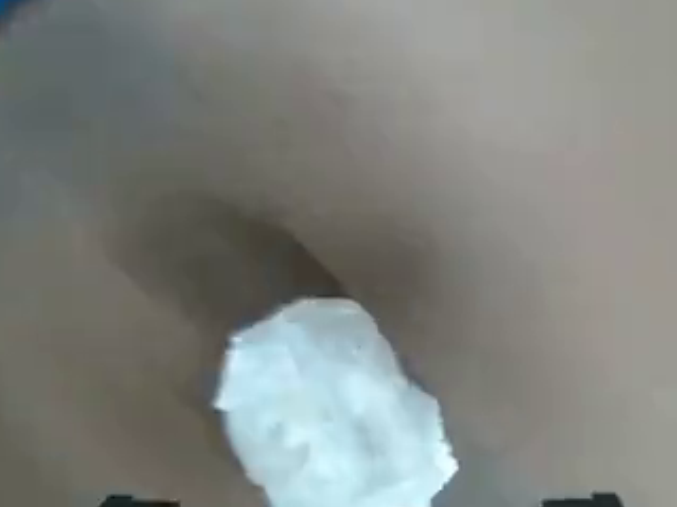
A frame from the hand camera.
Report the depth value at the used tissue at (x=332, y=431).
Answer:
Somewhere near 26.0cm.
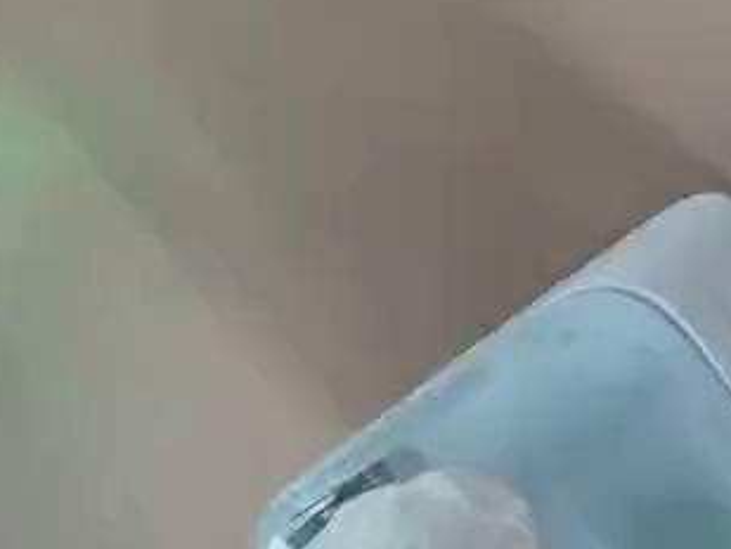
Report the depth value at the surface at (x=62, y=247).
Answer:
Somewhere near 44.3cm.
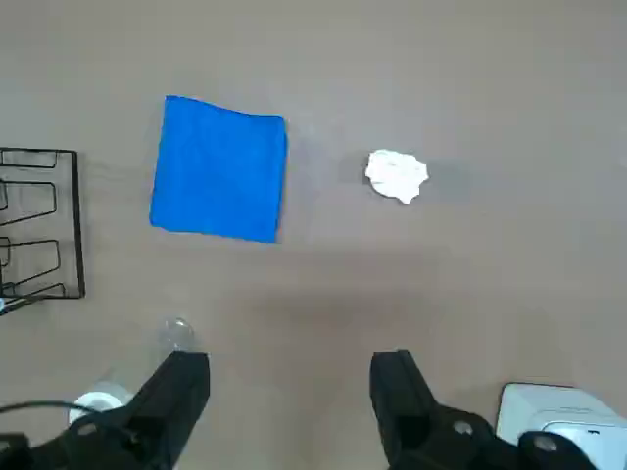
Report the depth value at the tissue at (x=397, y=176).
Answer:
Somewhere near 54.7cm.
